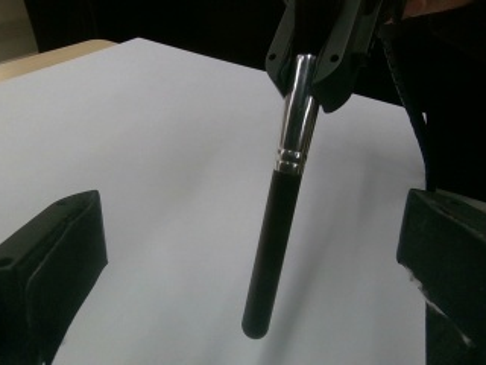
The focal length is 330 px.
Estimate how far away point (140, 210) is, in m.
0.26
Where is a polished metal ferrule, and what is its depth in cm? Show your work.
Pixel: (301, 105)
Endpoints: (291, 174), (309, 55)
Size in pixels = √((309 − 291)² + (174 − 55)²) = 120 px
Actual size ≈ 4.5 cm
Depth = focal length × actual size ÷ size in pixels = 330 × 4.5 ÷ 120 = 12.4 cm
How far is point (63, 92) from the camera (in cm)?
40.4
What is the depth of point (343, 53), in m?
0.12
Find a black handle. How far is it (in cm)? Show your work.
Pixel: (284, 183)
Endpoints: (258, 253), (283, 258)
Size in pixels = √((283 − 258)² + (258 − 253)²) = 25 px
Actual size ≈ 1.0 cm
Depth = focal length × actual size ÷ size in pixels = 330 × 1.0 ÷ 25 = 13.2 cm
